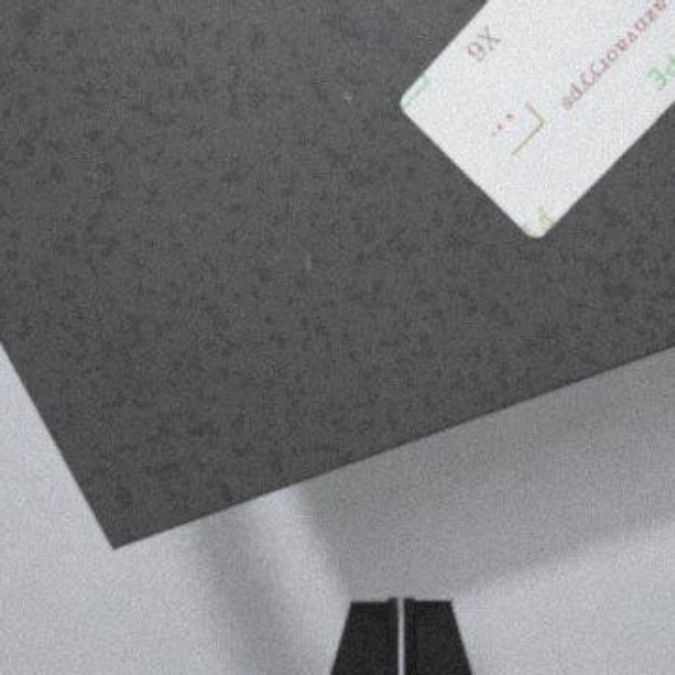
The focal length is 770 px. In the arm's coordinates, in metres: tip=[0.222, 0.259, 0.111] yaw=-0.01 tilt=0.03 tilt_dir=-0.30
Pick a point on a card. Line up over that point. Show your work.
Card: pixel (563, 90)
Going straight down, the gripper lands at: (389, 372)
Error right in the image ≈ 0.047 m
Error up in the image ≈ 0.079 m
Image right, in the arm's axes = (cos(yaw), sin(yaw)) = (cos(-0.01), sin(-0.01)) = (1.000, -0.010)
Image up, in the arm's axes = (-sin(yaw), cos(yaw)) = (0.010, 1.000)
Move = error right × image right + error up × image up = 0.047 × (1.000, -0.010) + 0.079 × (0.010, 1.000) = (0.048, 0.079) m
New position = tip + move = (0.222, 0.259) + (0.048, 0.079) = (0.270, 0.338) m
Distance to move = √(0.048² + 0.079²) = 0.092 m
Already lined up (within 0.02 m)? 0.092 ≥ 0.02, so no
